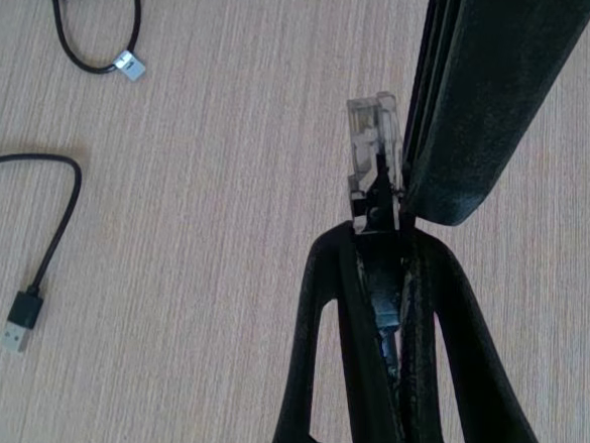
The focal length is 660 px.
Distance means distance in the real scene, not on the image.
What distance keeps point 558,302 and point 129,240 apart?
21.2 cm

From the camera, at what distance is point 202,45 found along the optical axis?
38.0 centimetres

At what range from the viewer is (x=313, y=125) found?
345 mm

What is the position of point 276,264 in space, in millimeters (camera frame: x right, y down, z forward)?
(-9, 22, 321)

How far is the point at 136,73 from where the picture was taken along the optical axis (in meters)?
0.38

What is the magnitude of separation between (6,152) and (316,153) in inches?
7.01

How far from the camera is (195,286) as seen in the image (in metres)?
0.33

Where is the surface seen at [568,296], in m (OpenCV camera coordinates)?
(0.122, 0.033, 0.286)

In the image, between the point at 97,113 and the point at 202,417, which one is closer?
the point at 202,417

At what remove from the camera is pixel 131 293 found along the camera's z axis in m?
0.33

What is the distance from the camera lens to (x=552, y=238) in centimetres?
29.7

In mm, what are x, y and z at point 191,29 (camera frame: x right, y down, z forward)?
(-58, -107, 385)

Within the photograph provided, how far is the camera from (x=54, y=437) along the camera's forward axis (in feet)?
1.02

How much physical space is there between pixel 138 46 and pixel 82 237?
11.7 cm

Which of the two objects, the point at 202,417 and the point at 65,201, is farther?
the point at 65,201

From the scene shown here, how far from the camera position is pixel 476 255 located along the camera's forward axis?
302 millimetres

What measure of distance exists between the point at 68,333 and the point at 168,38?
17.4 centimetres

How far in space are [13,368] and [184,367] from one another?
0.297 ft

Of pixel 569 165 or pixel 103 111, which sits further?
pixel 103 111

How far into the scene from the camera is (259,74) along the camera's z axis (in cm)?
36.5

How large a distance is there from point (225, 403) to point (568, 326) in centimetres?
15.8
